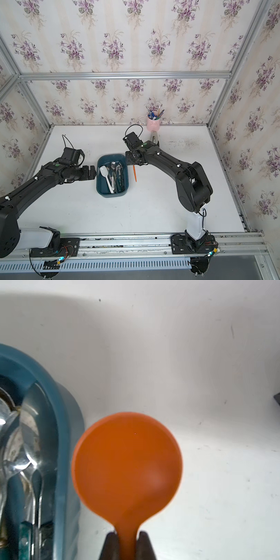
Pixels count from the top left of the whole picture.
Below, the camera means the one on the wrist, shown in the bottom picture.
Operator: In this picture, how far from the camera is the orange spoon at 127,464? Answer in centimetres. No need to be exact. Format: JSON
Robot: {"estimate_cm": 9}
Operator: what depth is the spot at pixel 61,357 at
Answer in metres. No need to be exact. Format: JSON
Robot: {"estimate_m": 0.18}
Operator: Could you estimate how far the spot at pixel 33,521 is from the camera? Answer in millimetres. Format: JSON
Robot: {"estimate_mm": 168}
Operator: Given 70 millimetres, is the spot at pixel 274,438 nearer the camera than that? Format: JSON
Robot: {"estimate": false}
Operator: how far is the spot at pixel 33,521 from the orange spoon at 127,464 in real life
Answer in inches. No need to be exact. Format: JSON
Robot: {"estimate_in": 5}
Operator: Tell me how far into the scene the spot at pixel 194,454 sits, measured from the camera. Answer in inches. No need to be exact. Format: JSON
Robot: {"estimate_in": 7}
